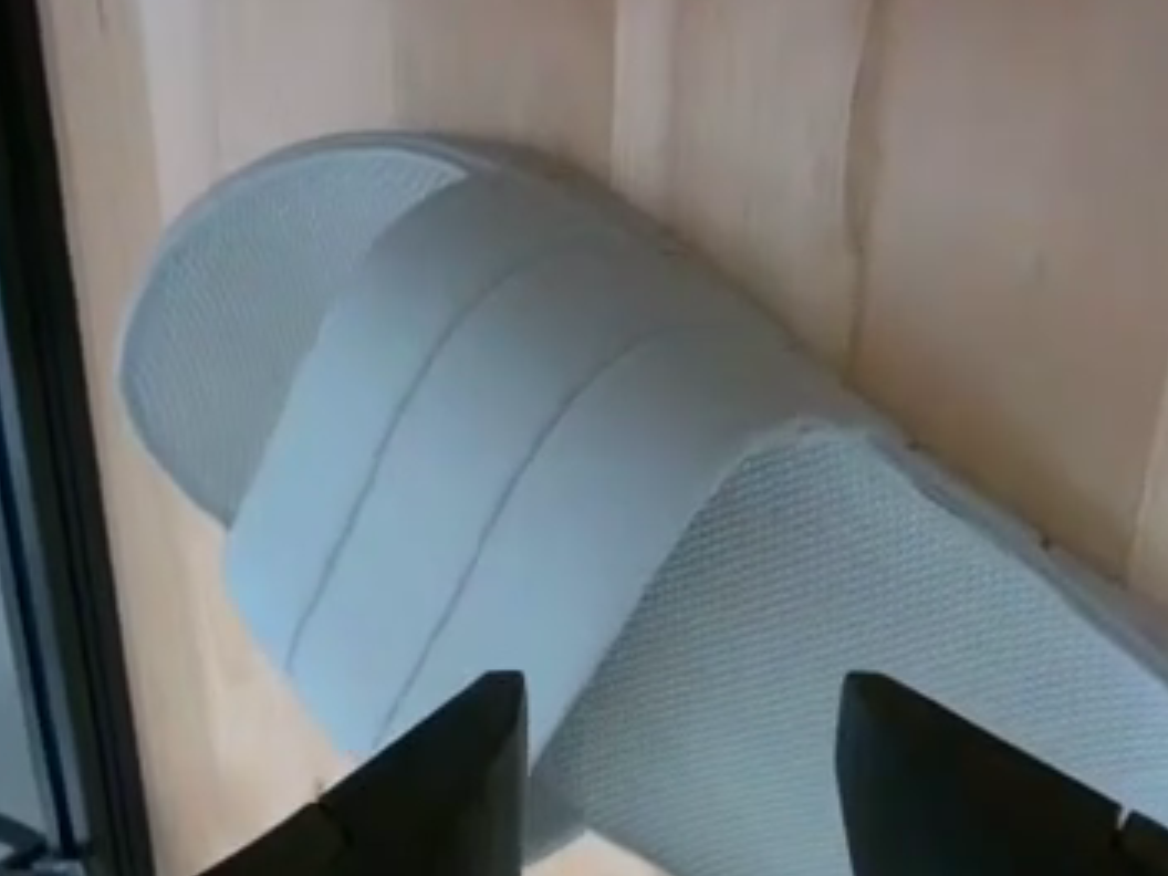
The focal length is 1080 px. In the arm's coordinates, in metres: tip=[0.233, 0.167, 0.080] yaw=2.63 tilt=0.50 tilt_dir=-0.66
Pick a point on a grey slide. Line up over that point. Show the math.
Grey slide: at (529, 459)
Where the gripper would land: (872, 546)
Error right in the image ≈ -0.042 m
Error up in the image ≈ 0.015 m
Image right, in the arm's axes = (cos(yaw), sin(yaw)) = (cos(2.63), sin(2.63)) = (-0.872, 0.490)
Image up, in the arm's axes = (-sin(yaw), cos(yaw)) = (-0.490, -0.872)
Move = error right · image right + error up · image up = -0.042 · (-0.872, 0.490) + 0.015 · (-0.490, -0.872) = (0.029, -0.034) m
Target = tip + move = (0.233, 0.167) + (0.029, -0.034) = (0.262, 0.133) m
Distance to move = √(0.029² + (-0.034)²) = 0.045 m
Lined up before the move (within 0.02 m)? 0.045 ≥ 0.02, so no
